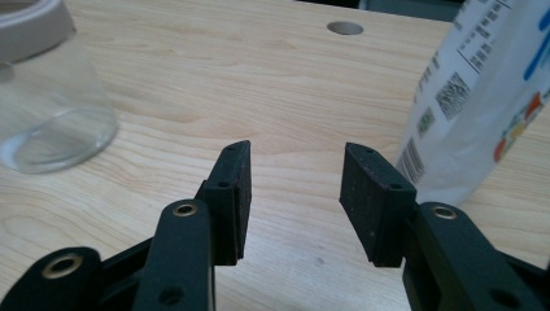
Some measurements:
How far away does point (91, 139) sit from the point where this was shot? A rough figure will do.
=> Estimated at 194 mm.
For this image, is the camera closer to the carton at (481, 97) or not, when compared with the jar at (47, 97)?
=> yes
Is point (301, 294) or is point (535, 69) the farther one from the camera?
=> Point (301, 294), I'd say.
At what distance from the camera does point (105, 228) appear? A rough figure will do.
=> Its depth is about 159 mm.
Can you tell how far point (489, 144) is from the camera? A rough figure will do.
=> Roughly 119 mm.
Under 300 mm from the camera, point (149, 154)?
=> yes
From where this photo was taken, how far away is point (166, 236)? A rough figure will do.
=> About 61 mm.
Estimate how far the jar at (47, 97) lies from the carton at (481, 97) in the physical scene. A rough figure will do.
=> About 219 mm apart.
